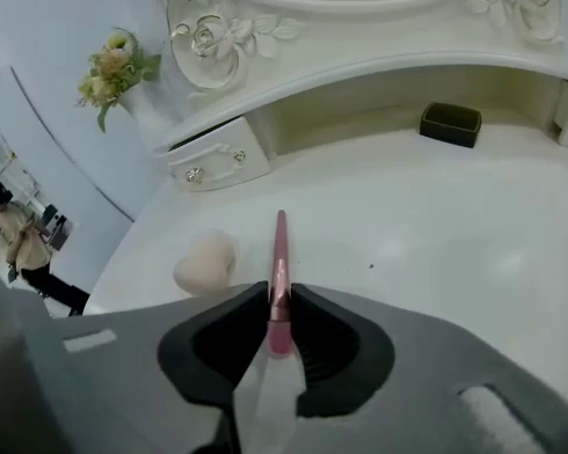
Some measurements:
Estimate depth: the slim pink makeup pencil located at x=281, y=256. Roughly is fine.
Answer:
13 cm
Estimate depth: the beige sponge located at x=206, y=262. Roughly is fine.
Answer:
12 cm
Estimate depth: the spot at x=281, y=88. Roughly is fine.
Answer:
13 cm
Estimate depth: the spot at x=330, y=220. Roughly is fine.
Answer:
14 cm
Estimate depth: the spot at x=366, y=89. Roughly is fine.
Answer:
19 cm
